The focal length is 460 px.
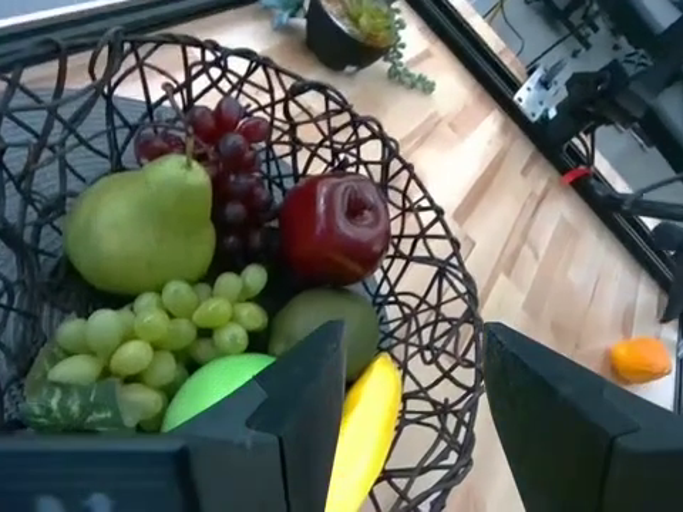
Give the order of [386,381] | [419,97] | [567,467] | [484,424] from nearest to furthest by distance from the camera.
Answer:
1. [567,467]
2. [386,381]
3. [484,424]
4. [419,97]

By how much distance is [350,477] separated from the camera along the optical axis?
9.27 inches

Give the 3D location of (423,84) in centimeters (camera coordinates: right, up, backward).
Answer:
(10.9, 22.7, -60.4)

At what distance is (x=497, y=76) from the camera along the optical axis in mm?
730

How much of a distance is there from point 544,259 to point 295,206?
417 mm

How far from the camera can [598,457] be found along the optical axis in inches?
2.28

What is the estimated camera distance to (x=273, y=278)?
311mm

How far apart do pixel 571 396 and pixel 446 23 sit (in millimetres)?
746

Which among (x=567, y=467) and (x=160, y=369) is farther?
(x=160, y=369)

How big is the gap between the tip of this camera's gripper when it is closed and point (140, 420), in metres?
0.175

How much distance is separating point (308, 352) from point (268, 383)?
1.5 cm

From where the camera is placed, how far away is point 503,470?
410 millimetres

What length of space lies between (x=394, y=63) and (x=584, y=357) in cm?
43.2

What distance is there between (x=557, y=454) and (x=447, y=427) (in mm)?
219

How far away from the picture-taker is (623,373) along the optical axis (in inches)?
21.61

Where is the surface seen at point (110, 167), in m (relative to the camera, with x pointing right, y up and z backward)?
(-0.147, 0.057, -0.303)

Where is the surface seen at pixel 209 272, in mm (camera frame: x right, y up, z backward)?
(-82, -10, -294)

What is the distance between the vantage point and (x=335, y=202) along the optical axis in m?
0.285

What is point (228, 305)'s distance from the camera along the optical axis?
0.263 meters

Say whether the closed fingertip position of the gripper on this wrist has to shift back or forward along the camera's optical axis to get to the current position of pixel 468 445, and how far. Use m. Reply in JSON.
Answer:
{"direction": "forward", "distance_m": 0.143}

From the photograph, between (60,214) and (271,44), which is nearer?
(60,214)

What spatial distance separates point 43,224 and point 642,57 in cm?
69.4

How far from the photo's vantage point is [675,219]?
2.190ft

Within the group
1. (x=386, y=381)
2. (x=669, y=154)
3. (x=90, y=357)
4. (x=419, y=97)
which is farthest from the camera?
(x=669, y=154)

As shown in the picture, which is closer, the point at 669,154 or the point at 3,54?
the point at 3,54

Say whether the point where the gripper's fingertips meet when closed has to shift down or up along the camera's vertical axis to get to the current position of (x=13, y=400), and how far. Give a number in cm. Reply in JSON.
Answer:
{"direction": "down", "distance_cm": 5.0}

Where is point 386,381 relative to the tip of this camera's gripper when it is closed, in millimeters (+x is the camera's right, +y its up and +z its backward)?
(11, -60, -182)
